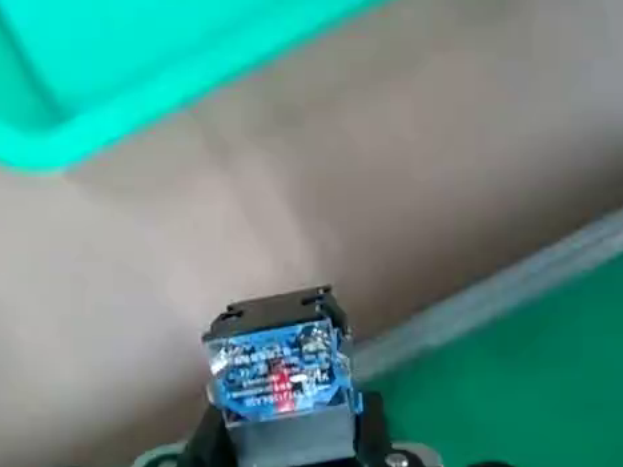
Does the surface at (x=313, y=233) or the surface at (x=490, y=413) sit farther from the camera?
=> the surface at (x=313, y=233)
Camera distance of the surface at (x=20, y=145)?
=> About 0.21 m.
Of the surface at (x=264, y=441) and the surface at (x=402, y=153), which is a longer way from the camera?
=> The surface at (x=402, y=153) is the more distant one.
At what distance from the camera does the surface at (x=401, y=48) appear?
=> I'd estimate 0.23 m.
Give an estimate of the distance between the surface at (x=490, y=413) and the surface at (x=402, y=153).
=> About 0.12 m apart.
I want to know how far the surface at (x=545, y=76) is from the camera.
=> About 0.23 m from the camera.
